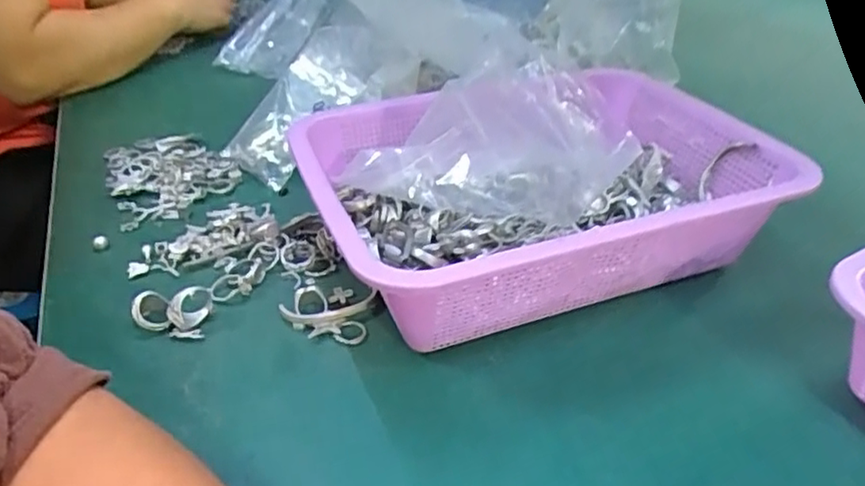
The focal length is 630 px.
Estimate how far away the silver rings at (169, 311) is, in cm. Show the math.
Endpoints: (130, 312), (211, 312)
Actual span: about 4.9 cm
Span in pixels = 211 - 130 = 81 px
Depth = focal length * actual span / span in pixels = 630 * 4.9 / 81 = 38.1 cm
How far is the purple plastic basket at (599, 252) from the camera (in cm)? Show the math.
Endpoints: (359, 280), (801, 151)
Actual span: about 32.2 cm
Span in pixels = sqrt((801 - 359)^2 + (280 - 151)^2) = 460 px
Depth = focal length * actual span / span in pixels = 630 * 32.2 / 460 = 44.1 cm
